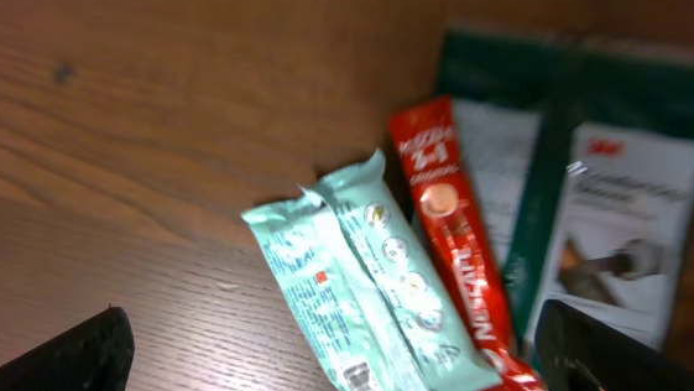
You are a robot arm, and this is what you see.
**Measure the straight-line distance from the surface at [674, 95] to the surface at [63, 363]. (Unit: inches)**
approx 10.4in

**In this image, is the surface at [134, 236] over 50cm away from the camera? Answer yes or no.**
No.

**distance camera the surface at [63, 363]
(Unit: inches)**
It's 2.8in away.

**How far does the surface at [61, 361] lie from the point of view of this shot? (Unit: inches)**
Roughly 2.8in.

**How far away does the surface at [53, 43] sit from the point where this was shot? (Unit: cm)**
Maybe 23.8cm.

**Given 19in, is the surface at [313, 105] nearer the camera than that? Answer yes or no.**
Yes.

